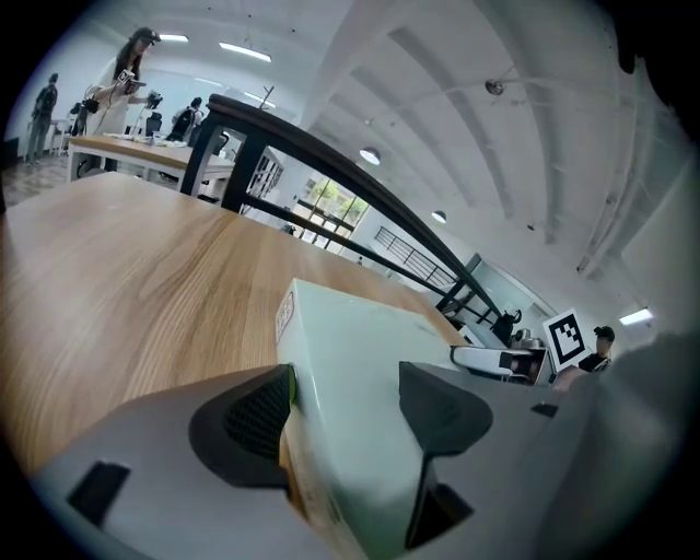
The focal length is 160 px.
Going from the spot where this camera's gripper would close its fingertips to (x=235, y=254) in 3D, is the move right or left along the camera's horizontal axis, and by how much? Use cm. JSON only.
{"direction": "left", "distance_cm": 18.8}

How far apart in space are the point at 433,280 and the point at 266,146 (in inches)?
267.97

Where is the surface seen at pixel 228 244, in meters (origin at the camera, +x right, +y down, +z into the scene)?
(-0.201, -0.062, 0.236)

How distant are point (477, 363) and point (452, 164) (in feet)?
18.846

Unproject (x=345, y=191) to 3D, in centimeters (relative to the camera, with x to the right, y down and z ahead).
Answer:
(-18.9, -429.2, 730.9)

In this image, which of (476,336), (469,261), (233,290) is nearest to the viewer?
(233,290)

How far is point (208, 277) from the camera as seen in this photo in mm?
164

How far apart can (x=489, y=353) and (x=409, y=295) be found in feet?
1.526

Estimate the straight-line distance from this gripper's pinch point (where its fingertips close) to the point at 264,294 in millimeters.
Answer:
155

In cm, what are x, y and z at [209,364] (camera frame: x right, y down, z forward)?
(-10.9, 6.5, 9.8)

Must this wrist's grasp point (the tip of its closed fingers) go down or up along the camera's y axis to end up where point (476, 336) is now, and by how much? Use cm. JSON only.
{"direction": "down", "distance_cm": 31.7}

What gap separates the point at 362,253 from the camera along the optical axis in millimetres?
685

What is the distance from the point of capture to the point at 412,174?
5.412m

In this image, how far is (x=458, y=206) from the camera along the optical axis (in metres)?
5.590

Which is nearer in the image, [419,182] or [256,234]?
[256,234]

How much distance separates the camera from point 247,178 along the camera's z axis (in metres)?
0.383

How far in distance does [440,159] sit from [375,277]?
538.4 centimetres

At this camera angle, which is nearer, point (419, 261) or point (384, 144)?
point (384, 144)

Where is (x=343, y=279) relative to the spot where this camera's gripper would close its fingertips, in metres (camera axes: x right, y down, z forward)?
(-0.020, -0.059, 0.280)

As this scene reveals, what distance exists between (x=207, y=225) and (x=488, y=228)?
7.348 meters

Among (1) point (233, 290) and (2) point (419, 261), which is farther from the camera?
(2) point (419, 261)

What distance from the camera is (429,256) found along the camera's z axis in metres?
6.353

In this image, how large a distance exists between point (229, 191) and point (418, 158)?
601.1 centimetres

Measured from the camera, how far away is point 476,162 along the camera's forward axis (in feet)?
9.879

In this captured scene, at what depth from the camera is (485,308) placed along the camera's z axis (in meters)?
4.667

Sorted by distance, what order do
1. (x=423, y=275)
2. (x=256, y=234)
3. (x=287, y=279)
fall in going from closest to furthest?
(x=287, y=279), (x=256, y=234), (x=423, y=275)

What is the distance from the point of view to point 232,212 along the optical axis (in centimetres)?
33.4
